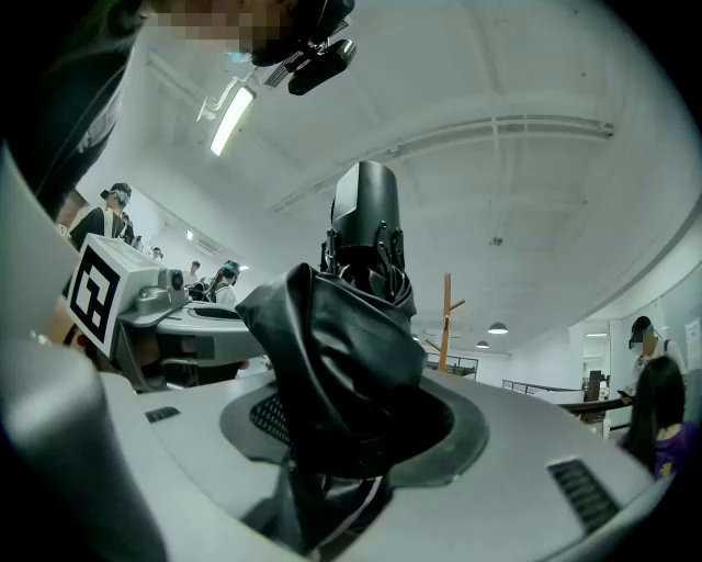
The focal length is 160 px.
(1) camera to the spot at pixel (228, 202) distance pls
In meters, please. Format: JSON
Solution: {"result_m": 3.103}
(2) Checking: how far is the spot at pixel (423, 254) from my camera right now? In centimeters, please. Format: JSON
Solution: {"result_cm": 362.1}
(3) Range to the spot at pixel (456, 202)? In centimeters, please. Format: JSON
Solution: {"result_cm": 222.9}
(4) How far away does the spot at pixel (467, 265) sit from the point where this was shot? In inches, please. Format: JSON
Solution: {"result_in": 134.4}
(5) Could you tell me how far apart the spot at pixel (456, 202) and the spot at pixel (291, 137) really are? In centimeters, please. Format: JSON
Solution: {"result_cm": 264.1}
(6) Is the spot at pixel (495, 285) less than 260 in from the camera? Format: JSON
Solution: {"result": true}
